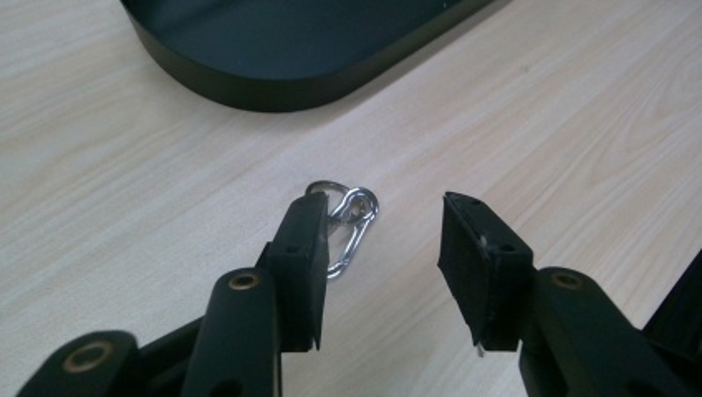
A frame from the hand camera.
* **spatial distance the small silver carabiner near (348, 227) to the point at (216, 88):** 4 inches
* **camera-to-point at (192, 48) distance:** 8 inches
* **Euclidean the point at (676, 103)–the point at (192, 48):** 13 inches
